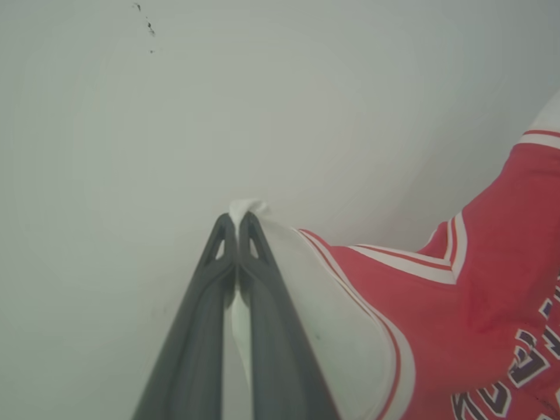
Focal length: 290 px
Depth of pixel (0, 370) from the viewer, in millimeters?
about 231 mm

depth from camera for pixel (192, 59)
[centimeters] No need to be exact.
about 24 cm

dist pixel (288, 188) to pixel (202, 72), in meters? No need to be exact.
about 0.14 m

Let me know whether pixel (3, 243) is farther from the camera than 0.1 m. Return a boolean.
true

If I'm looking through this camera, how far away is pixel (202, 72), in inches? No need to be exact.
about 10 in

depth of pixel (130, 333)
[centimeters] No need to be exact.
about 27 cm

